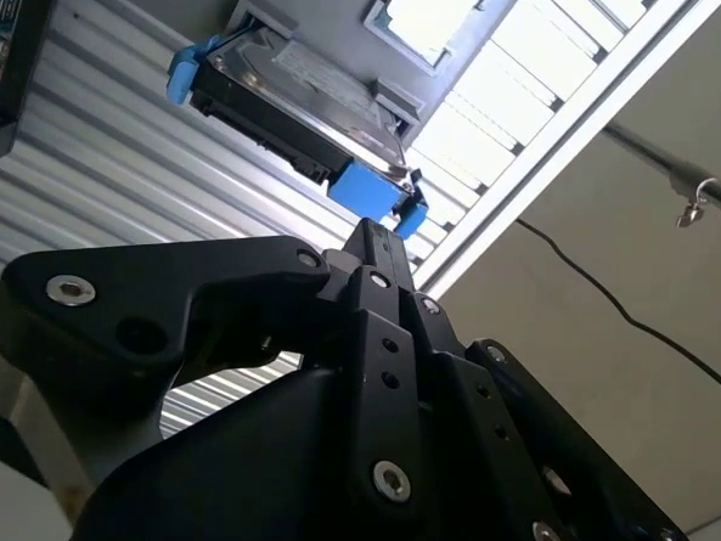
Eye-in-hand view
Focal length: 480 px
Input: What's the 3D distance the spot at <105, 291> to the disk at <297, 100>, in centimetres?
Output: Around 14.4 cm, point to point.
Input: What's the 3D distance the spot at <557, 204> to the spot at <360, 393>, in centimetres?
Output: Around 130.9 cm, point to point.
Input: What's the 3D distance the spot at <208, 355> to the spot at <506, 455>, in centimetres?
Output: Around 5.8 cm, point to point.
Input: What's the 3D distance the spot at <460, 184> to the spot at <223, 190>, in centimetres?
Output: Around 18.4 cm, point to point.
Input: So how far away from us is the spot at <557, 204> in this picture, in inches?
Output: Its depth is about 49.7 in.
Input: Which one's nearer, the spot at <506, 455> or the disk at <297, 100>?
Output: The nearer one is the spot at <506, 455>.
